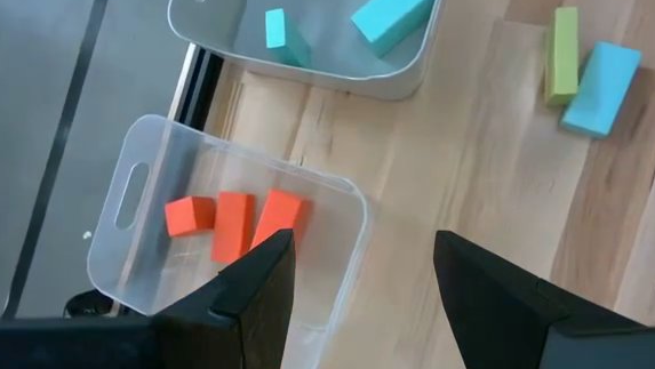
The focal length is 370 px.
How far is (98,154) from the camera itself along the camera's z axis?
1.536m

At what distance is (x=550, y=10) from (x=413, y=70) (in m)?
0.136

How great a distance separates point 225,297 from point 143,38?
5.662 ft

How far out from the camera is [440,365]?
0.916 feet

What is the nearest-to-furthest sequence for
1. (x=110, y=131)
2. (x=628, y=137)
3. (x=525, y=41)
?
1. (x=628, y=137)
2. (x=525, y=41)
3. (x=110, y=131)

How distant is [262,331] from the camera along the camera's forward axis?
0.074 m

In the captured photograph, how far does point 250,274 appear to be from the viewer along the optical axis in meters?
0.077

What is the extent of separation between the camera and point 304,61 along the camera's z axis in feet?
1.028

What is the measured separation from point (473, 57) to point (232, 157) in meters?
0.226

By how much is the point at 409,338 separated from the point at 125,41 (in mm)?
1693

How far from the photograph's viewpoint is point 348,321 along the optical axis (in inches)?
11.98

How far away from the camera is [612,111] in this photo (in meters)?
0.245

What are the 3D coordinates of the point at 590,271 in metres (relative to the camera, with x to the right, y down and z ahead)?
(0.187, 0.062, 0.254)

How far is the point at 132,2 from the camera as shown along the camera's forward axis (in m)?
1.543

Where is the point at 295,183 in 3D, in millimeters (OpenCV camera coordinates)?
(-28, -1, 328)

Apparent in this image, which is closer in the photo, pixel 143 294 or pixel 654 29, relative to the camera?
pixel 654 29

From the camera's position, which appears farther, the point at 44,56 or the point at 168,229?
the point at 44,56

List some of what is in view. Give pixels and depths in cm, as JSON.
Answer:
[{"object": "light blue block", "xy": [600, 86], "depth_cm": 24.8}, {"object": "red bin", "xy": [145, 193], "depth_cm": 31.8}]
